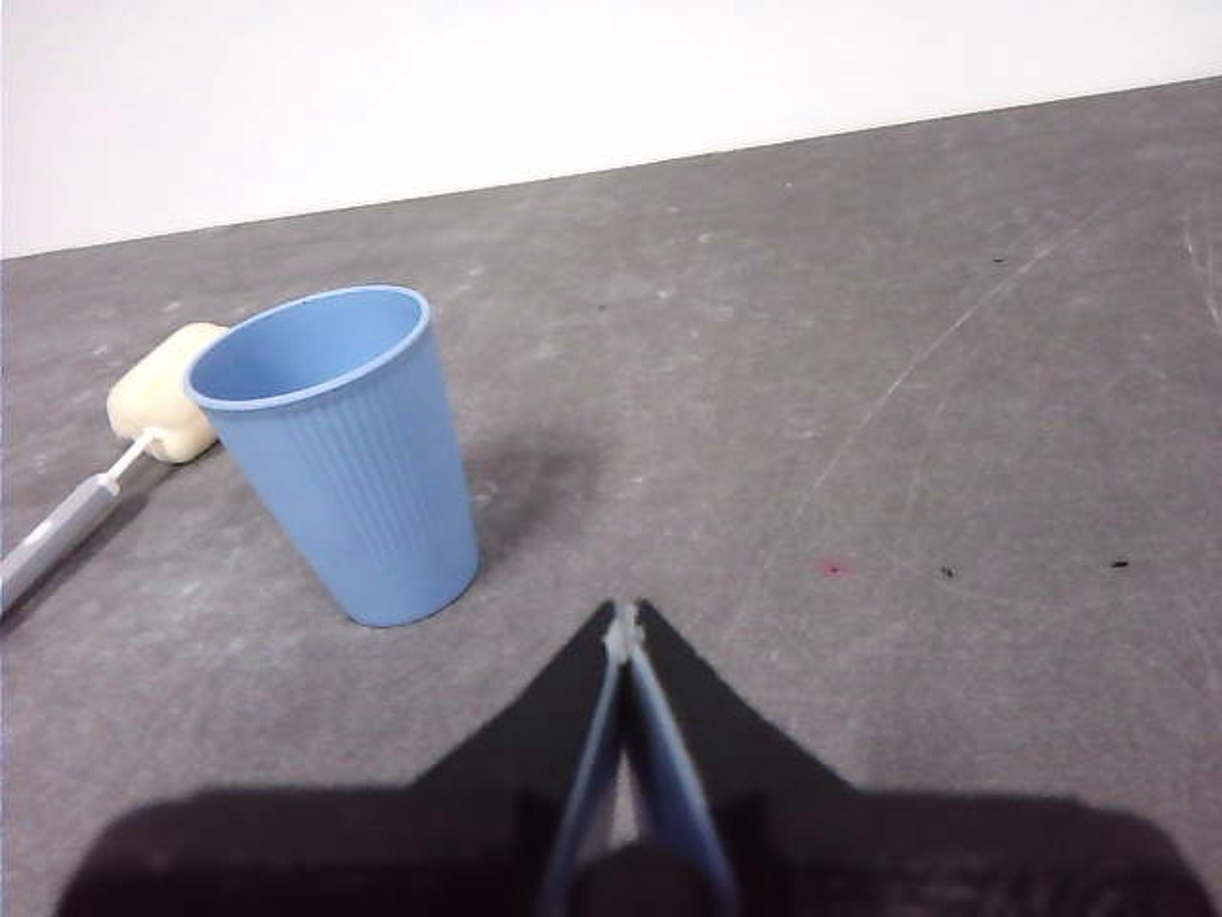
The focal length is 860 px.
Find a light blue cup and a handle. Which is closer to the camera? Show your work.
Light blue cup: pixel (319, 392), depth ≈ 25.4 cm
Handle: pixel (96, 495), depth ≈ 41.0 cm
Comparison: 25.4 < 41.0
Answer: light blue cup
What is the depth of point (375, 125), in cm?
77.0
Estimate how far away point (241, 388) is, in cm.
30.5
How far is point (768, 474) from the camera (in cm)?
34.9
